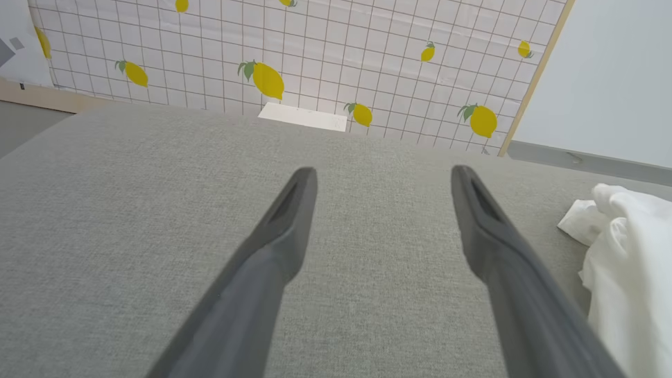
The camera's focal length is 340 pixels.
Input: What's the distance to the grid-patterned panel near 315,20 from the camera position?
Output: 76.3 cm
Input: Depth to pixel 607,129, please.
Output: 104.5 cm
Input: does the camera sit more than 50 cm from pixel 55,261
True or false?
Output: False
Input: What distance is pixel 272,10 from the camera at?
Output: 75.9 cm
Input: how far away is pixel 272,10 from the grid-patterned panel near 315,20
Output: 10.3 cm
